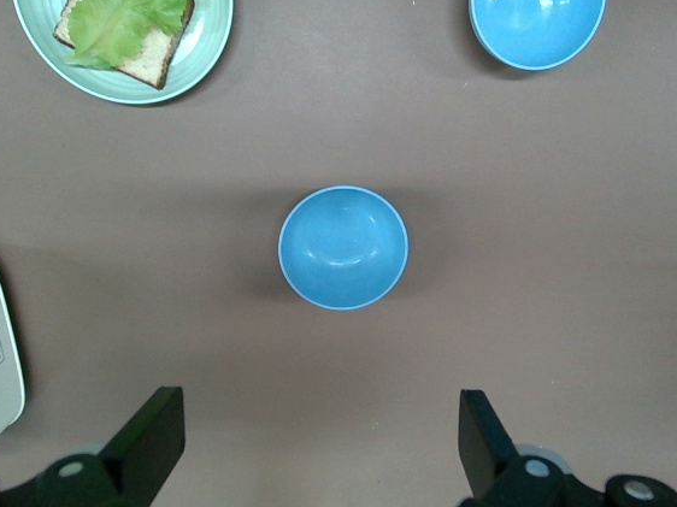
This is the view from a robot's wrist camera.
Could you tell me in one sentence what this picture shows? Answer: A robot's or hand-held gripper's black fingers are seen above a grey-brown surface with two blue bowls, a plate of bread and lettuce, and part of a white object at the left edge.
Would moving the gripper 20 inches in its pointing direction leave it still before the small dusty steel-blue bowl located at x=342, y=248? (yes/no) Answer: No.
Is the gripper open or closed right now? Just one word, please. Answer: Open
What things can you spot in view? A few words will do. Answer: Blue bowls, plate, bread, lettuce, gripper fingers, white object
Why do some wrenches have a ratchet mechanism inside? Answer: It lets you keep turning a fastener in one direction without lifting the wrench off and repositioning it after each swing.
